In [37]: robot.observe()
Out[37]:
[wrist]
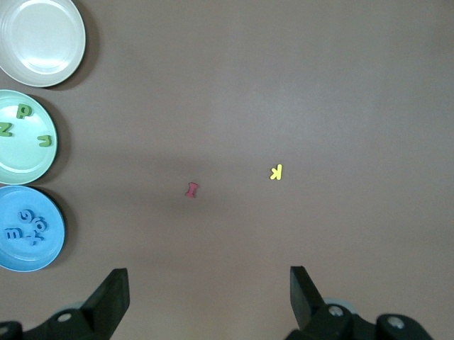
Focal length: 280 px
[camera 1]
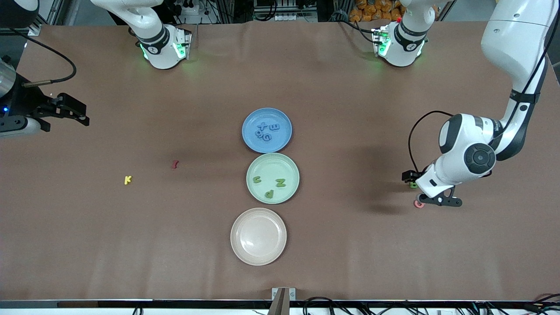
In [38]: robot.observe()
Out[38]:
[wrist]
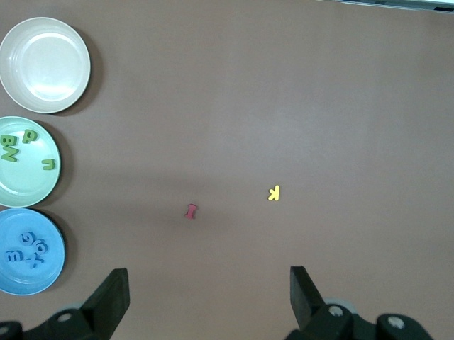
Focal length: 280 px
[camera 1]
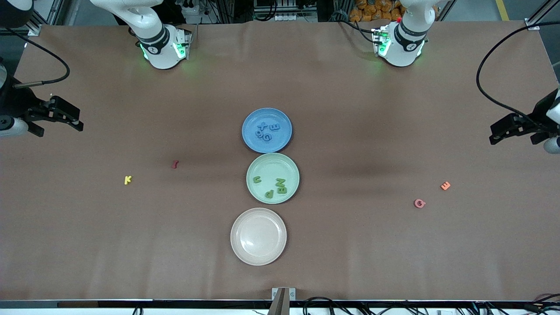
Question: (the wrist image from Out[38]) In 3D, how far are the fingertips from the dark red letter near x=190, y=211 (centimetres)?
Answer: 45.0

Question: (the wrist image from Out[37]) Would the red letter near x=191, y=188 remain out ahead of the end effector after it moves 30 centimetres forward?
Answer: Yes.

